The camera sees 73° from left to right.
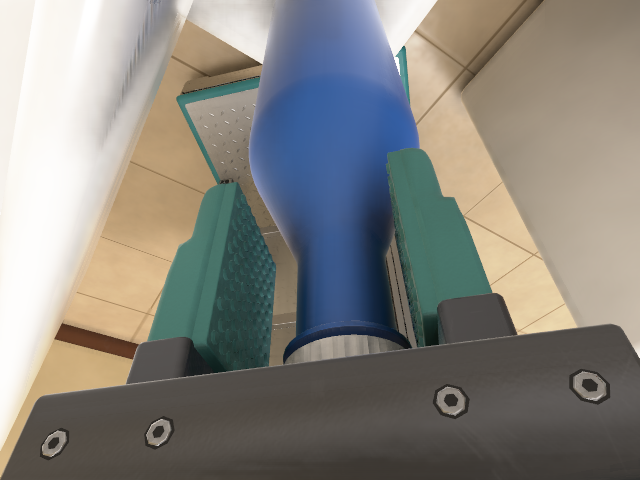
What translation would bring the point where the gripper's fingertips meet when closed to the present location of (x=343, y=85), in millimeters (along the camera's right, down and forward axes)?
(6, -44, 11)

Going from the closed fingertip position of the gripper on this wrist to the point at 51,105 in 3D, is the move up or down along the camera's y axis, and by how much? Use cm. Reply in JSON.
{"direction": "up", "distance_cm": 2.8}

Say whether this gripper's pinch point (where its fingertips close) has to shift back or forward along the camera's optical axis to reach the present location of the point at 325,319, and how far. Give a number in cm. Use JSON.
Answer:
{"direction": "back", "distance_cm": 3.0}

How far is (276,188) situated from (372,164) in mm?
32

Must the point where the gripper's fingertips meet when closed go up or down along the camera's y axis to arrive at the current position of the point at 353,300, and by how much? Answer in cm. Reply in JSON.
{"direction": "down", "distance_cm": 2.2}

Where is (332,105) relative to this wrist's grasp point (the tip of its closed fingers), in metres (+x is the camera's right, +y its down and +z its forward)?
(0.003, -0.036, 0.007)

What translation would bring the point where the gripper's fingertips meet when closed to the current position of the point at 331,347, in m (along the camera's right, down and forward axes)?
(0.001, 0.030, -0.039)

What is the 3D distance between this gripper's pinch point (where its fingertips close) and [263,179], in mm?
31

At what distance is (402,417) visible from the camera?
0.059 meters

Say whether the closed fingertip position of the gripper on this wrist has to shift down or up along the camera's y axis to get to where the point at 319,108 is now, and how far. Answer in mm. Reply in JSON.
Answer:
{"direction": "up", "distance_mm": 35}

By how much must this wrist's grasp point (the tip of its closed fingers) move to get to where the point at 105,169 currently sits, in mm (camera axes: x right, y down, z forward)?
(-88, -21, 45)

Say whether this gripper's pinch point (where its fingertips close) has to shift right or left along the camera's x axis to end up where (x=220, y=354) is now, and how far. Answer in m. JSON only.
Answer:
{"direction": "left", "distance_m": 0.022}

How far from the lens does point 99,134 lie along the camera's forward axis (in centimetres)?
12.6

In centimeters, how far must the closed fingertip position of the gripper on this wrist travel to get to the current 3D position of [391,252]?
74.0

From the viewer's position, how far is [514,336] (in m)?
0.064

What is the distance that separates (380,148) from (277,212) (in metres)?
0.039

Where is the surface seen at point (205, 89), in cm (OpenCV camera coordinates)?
(-27.5, -36.1, 104.3)

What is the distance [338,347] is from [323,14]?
0.154m

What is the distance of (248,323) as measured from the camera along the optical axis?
108mm

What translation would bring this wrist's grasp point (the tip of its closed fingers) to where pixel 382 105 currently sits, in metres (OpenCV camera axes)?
(0.019, -0.037, 0.012)
